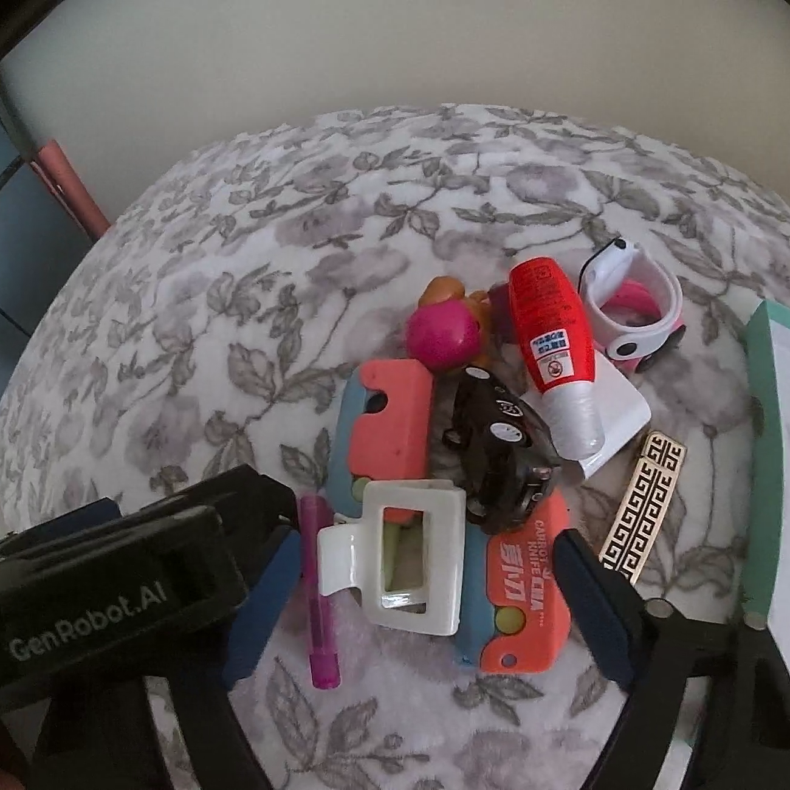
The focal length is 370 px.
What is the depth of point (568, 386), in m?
0.12
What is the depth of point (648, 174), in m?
0.23
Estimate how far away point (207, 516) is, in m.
0.06
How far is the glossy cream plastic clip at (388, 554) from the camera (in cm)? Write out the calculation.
True size: about 4.7 cm
Endpoints: (317, 552), (463, 558)
Apparent size = sqrt((463 - 317)^2 + (558 - 552)^2) = 146 px
Distance from the camera = focal length * true size / apparent size = 370 * 4.7 / 146 = 11.9 cm
